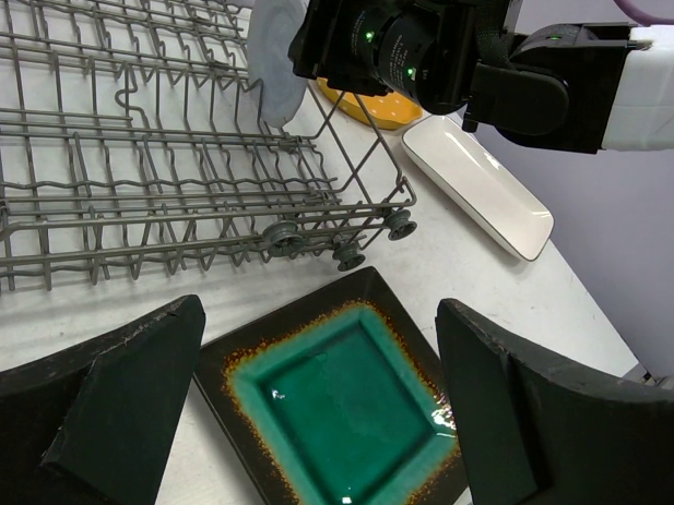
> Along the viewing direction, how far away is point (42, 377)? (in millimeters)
76
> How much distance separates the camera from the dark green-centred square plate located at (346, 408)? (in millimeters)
355
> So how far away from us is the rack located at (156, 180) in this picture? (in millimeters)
392
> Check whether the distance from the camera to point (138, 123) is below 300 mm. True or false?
False
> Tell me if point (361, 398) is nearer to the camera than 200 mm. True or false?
False
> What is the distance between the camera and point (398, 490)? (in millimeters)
333
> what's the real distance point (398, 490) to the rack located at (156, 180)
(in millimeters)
337
